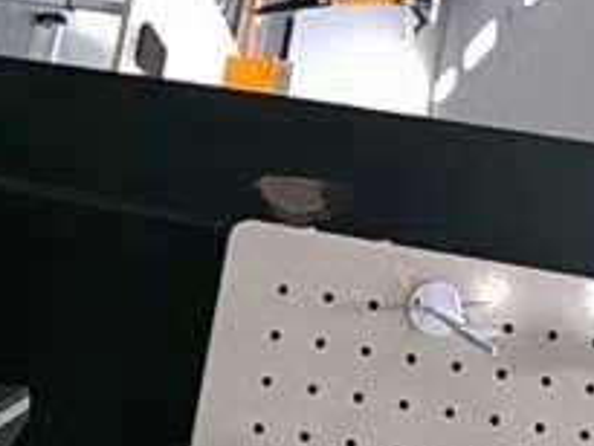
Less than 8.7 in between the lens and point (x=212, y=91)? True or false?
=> False.
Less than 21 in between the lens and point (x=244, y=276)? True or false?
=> True.
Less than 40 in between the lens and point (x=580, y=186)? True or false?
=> True.
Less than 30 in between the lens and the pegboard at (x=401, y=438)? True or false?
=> True.
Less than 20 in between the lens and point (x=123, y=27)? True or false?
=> False.
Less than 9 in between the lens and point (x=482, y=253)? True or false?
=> False.
